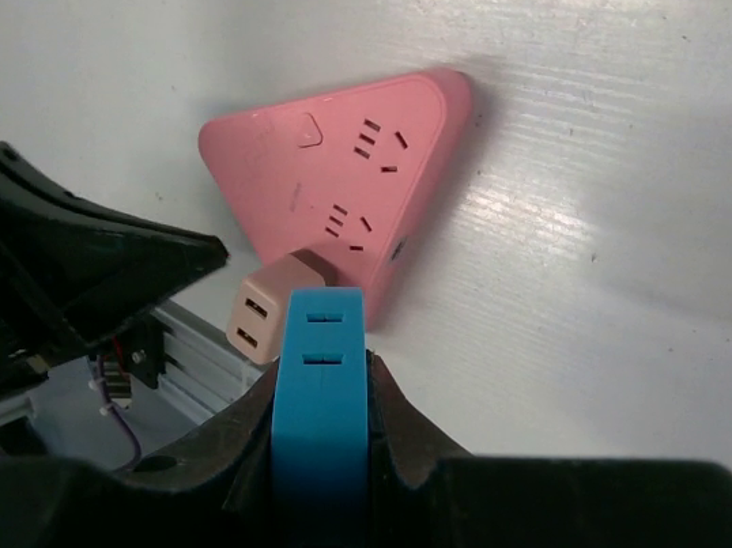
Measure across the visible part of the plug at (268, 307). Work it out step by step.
Actual span ≈ 5.8 cm
Opposite edges: (237, 349), (311, 253)
Span in the image = sqrt((311 - 237)^2 + (349 - 253)^2) = 121 px
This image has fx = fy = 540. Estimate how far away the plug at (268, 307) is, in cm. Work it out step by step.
Depth = focal length * actual span / span in the image = 540 * 5.8 / 121 = 25.9 cm
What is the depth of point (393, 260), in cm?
25.5
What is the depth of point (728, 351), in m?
0.191
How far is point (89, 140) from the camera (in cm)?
44.6
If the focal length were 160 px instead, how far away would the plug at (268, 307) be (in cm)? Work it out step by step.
Depth = focal length * actual span / span in the image = 160 * 5.8 / 121 = 7.7 cm
